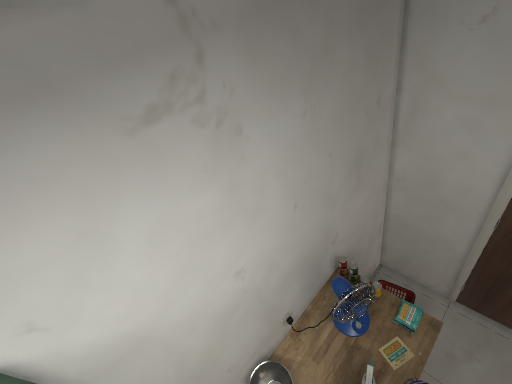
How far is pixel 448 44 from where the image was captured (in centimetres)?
113.4

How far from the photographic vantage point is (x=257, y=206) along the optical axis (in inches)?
35.03

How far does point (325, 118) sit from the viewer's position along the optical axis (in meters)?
1.009

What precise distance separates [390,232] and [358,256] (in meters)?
0.465

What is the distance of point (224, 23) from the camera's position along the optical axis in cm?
58.6

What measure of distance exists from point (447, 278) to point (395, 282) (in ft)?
1.483

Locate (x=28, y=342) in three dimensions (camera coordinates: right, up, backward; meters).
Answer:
(-0.494, -0.327, -0.516)

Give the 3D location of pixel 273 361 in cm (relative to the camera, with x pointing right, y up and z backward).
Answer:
(9.4, -91.4, -128.0)

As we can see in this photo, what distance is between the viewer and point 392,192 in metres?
1.881

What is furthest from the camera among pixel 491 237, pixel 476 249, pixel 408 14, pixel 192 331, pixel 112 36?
pixel 476 249

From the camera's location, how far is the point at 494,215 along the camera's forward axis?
1.433 m

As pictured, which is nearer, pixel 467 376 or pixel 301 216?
pixel 301 216

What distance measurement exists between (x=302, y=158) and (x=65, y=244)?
31.84 inches

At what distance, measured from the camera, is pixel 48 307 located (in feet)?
1.708

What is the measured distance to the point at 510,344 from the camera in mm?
1811

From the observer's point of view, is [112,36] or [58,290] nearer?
[112,36]

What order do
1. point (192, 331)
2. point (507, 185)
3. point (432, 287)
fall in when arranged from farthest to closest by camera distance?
point (432, 287) → point (507, 185) → point (192, 331)

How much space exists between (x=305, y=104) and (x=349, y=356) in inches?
52.01

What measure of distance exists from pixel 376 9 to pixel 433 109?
66.7cm

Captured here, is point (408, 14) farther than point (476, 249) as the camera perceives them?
No

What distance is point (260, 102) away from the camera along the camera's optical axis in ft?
2.434

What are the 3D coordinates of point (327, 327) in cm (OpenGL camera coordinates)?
(42.7, -80.9, -141.8)

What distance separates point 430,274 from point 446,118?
149.3 cm
